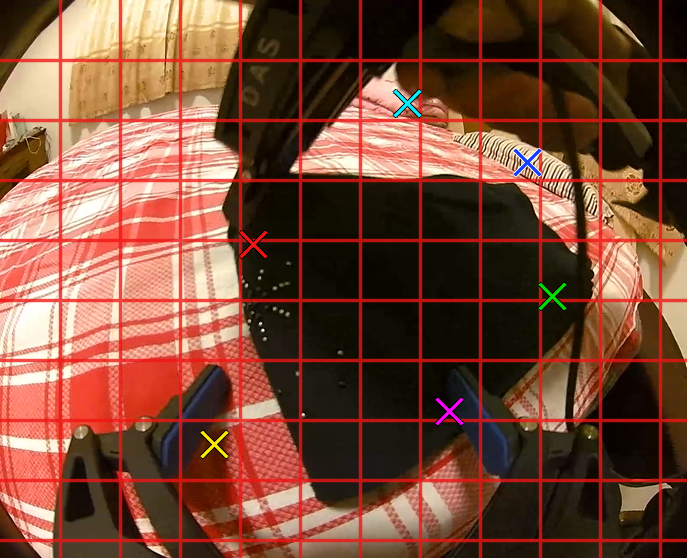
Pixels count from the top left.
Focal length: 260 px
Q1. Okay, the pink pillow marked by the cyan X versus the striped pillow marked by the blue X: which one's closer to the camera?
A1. the striped pillow

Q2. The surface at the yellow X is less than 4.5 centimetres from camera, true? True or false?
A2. false

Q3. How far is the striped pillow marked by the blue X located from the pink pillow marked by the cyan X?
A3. 64.6 centimetres

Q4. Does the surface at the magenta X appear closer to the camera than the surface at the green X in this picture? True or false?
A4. true

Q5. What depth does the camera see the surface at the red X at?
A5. 12.6 centimetres

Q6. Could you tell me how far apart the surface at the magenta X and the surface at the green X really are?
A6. 13.8 centimetres

